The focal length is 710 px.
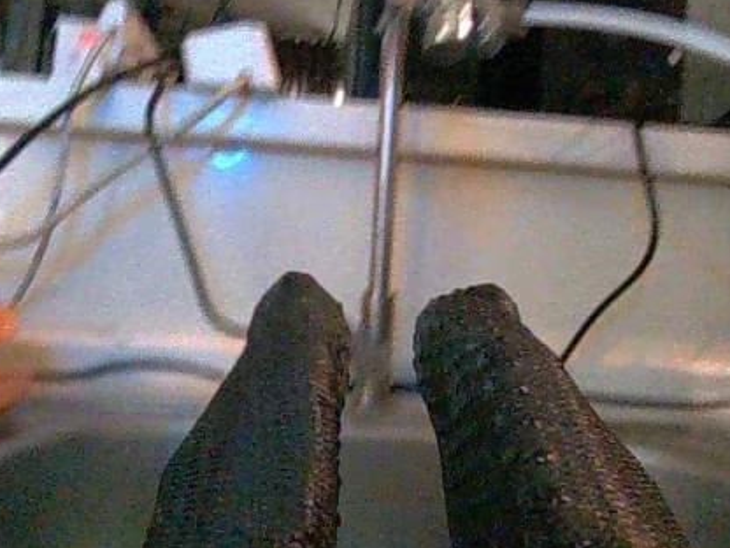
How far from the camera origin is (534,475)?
65 mm

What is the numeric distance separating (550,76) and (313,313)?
0.573m

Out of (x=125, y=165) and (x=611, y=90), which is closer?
(x=125, y=165)

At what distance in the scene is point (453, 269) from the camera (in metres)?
0.592

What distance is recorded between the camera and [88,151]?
54.0 cm

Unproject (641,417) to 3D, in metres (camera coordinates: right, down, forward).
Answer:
(0.218, 0.113, 0.564)

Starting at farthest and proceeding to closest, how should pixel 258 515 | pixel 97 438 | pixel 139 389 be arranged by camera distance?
pixel 139 389
pixel 97 438
pixel 258 515

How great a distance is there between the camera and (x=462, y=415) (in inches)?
3.23

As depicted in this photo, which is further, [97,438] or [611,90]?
[611,90]

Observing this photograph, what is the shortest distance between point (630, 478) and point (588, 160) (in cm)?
54.7

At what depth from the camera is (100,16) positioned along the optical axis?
1.914 ft

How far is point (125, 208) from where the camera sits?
549 mm

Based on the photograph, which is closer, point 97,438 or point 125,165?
point 97,438

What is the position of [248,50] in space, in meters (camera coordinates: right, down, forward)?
(-0.089, -0.169, 0.520)

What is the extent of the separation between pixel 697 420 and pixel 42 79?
0.579m

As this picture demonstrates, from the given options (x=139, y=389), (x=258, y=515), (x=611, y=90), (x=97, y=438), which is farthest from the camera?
(x=611, y=90)

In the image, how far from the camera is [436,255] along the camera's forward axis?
0.590 meters

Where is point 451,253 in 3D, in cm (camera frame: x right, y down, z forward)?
(7.2, -1.7, 59.1)

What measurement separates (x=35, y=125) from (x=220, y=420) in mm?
484

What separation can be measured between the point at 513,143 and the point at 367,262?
0.501ft

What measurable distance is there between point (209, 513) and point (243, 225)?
0.518 meters

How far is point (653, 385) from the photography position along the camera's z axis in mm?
605

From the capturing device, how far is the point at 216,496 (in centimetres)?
6.1
